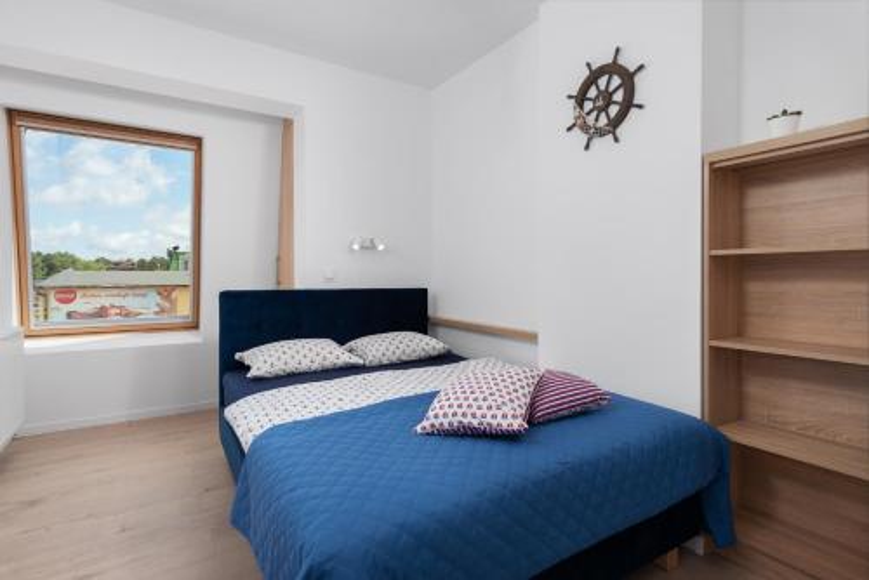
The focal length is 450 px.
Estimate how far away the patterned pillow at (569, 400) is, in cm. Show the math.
Edge pixels: (528, 416), (609, 396)
Physical size ≈ 32.4 cm
Apparent size = sqrt((609 - 528)^2 + (416 - 396)^2) = 83 px
Depth = focal length * physical size / apparent size = 450 * 32.4 / 83 = 175.7 cm
